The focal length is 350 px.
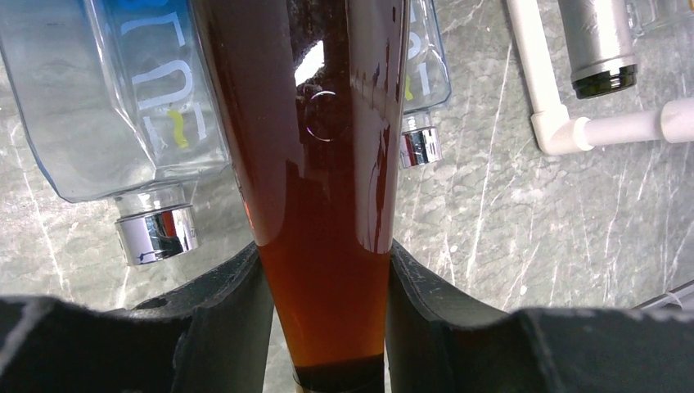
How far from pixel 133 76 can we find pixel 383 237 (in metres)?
0.156

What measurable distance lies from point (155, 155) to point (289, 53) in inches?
3.99

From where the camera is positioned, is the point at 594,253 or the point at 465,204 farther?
the point at 594,253

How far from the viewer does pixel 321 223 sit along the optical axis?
94 millimetres

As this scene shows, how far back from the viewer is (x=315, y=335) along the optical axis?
0.363 feet

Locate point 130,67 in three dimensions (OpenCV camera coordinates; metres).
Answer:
(-0.109, -0.066, 0.176)

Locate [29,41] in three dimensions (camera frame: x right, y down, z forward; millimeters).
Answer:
(-131, -65, 145)

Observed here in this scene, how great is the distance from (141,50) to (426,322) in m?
0.192

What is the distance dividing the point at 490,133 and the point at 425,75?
18.5 centimetres

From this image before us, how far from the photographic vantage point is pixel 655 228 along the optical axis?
1.592 feet

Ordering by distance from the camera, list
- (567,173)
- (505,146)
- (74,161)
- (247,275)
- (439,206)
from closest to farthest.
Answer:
(247,275)
(74,161)
(439,206)
(505,146)
(567,173)

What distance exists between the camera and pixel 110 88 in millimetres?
146

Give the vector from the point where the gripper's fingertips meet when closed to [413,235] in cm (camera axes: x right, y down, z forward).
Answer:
(6.6, 1.5, 16.6)

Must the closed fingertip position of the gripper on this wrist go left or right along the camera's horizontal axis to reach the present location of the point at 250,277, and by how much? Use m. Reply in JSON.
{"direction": "left", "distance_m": 0.020}

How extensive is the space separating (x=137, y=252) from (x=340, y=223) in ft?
0.360

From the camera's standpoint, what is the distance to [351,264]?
10.2cm

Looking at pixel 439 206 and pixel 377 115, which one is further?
pixel 439 206

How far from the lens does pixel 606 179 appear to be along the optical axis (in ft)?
1.439

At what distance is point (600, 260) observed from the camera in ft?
1.412

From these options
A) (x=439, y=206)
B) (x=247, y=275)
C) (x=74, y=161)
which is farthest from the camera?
(x=439, y=206)

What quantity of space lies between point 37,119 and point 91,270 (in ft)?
0.352

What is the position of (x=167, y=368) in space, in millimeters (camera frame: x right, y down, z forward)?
(-29, 27, 56)

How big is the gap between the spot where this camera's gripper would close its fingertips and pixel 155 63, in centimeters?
13.1

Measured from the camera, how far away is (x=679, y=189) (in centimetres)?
51.5

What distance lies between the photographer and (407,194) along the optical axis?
0.313 m

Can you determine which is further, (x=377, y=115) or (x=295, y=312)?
(x=295, y=312)

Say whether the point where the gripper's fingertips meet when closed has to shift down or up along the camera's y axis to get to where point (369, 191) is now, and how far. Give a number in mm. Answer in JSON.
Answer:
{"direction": "up", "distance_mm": 19}
